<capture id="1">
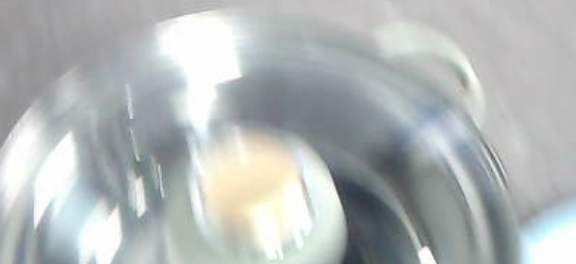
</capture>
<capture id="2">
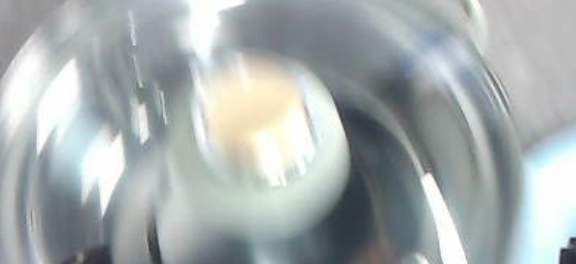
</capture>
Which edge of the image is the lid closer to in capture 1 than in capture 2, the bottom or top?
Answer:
Bottom
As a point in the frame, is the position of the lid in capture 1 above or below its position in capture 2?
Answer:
Below
